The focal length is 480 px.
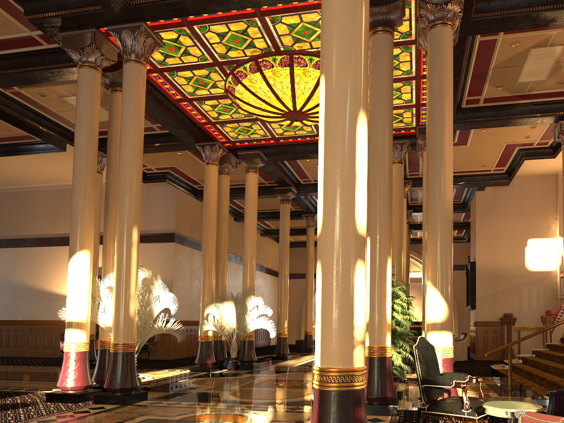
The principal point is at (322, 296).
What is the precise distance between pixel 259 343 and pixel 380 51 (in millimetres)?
19868

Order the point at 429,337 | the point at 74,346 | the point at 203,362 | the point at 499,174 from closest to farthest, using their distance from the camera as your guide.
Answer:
the point at 429,337, the point at 74,346, the point at 203,362, the point at 499,174

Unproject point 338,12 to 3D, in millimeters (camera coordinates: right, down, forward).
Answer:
(102, -1966, 3317)

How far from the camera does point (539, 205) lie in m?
16.4

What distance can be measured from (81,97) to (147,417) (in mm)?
5269

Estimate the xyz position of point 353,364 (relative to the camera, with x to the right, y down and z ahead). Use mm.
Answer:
(230, 453, 3189)

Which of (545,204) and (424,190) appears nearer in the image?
(424,190)

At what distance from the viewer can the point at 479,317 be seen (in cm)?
1655

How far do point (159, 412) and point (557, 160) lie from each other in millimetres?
13911

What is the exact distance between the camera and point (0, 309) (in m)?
17.7

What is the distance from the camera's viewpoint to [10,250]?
58.2ft

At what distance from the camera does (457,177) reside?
16.0 meters

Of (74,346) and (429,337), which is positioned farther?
(74,346)

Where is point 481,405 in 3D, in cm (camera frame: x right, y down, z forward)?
(159, 105, 465)

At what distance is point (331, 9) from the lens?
3.34 metres

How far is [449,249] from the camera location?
6.46 metres

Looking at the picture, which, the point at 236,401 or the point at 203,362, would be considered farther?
the point at 203,362

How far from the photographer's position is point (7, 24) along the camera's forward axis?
8008mm

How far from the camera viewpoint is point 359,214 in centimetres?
327

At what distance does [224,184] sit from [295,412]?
27.7 feet

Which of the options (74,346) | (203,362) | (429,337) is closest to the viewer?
(429,337)

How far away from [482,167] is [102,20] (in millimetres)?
11522

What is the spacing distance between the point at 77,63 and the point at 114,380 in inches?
203
